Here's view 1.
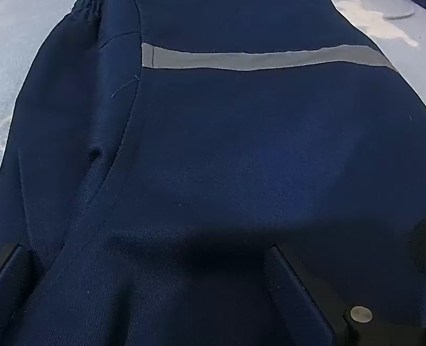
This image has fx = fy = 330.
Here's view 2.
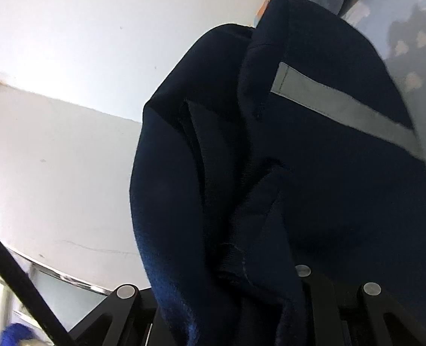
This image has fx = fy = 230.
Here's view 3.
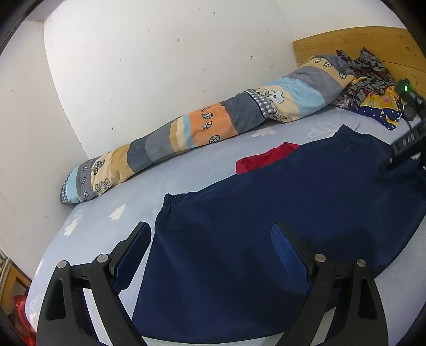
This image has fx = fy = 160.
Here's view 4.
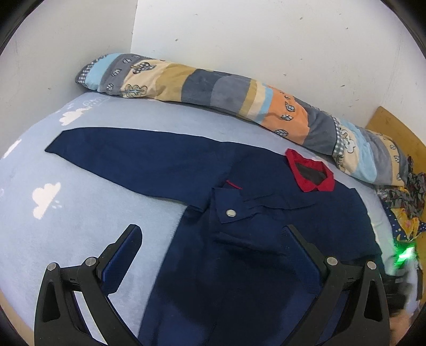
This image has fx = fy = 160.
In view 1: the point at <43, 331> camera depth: 3.2 inches
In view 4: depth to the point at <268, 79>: 33.8 inches
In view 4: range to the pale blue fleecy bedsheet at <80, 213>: 8.3 inches
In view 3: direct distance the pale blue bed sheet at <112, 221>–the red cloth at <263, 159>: 19.5 inches
